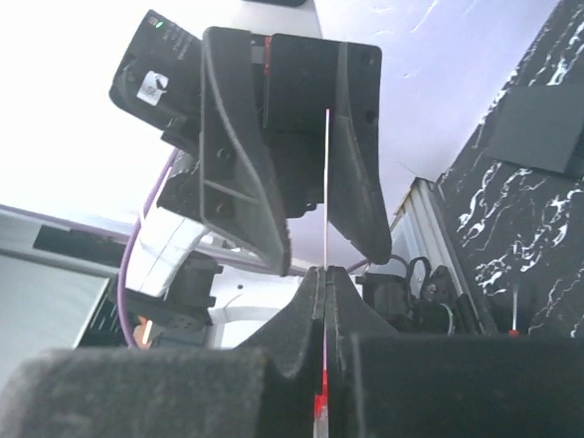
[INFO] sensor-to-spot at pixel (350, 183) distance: 21.5 centimetres
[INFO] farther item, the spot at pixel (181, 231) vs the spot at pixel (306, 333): The spot at pixel (181, 231)
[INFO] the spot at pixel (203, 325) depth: 51.5 centimetres
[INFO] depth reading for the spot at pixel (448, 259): 64.0 centimetres
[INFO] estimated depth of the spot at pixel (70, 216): 83.9 centimetres
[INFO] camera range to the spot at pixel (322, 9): 63.0 centimetres
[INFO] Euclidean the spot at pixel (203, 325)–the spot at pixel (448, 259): 36.9 centimetres
